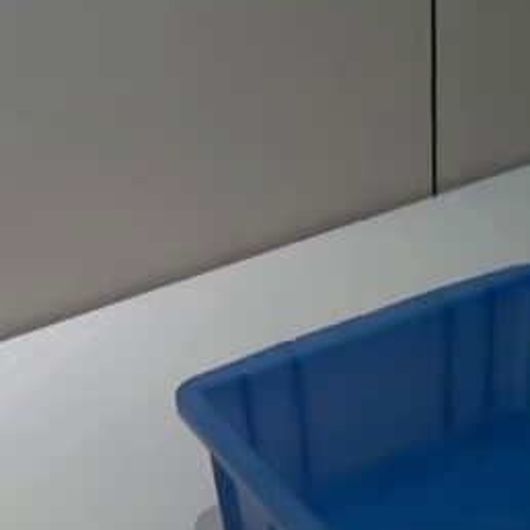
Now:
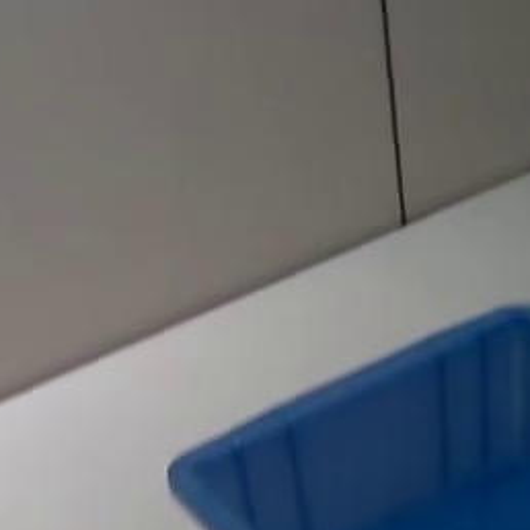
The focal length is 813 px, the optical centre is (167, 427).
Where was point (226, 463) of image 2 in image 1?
[232, 388]
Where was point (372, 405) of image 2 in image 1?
[379, 348]
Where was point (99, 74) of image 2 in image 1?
[144, 17]
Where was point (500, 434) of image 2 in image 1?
[501, 390]
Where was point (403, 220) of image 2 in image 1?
[434, 190]
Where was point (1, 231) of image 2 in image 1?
[36, 165]
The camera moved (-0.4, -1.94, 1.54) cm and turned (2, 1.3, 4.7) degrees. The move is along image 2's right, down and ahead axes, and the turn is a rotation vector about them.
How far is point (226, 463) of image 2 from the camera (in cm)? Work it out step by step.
Match in image 1: (232, 388)
Lens distortion: small
With the camera's turn undone = (232, 388) rotated by (-2, -1.3, -4.7) degrees = (211, 412)
Parallax in y = 412 − 463 = -51 px
Pixels from centre = 412 − 427 = -15 px
Depth = (focal length × move down − pixels from centre × move ahead) / parallax = (813 × (-1.94) − (-15) × 1.54) / (-51) = (-1577.22 − (-23.1)) / (-51) = -1554.12 / (-51) = 30.5 cm
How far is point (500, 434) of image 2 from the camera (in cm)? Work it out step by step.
Match in image 1: (501, 390)
Lens distortion: small
With the camera's turn undone = (501, 390) rotated by (-2, -1.3, -4.7) degrees = (476, 392)
Parallax in y = 392 − 434 = -42 px
Pixels from centre = 392 − 427 = -35 px
Depth = (focal length × move down − pixels from centre × move ahead) / parallax = (813 × (-1.94) − (-35) × 1.54) / (-42) = (-1577.22 − (-53.9)) / (-42) = -1523.32 / (-42) = 36.3 cm
